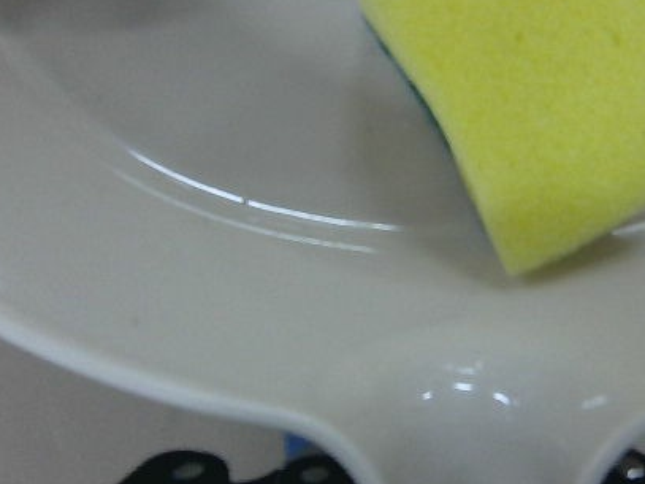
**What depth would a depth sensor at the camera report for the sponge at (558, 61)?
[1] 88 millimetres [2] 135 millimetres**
[2] 135 millimetres

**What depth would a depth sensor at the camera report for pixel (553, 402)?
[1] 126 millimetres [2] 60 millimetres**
[1] 126 millimetres

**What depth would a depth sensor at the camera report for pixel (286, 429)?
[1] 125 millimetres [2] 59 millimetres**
[1] 125 millimetres

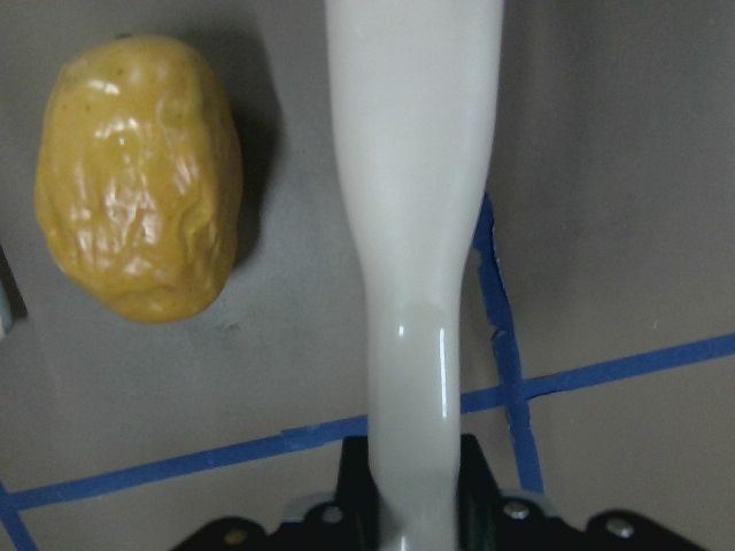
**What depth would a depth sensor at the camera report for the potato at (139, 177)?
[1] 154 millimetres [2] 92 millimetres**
[1] 154 millimetres

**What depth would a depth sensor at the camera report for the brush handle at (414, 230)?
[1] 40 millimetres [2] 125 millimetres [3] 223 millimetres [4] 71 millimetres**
[2] 125 millimetres

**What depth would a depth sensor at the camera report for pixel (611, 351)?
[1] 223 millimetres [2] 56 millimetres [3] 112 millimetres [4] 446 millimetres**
[1] 223 millimetres

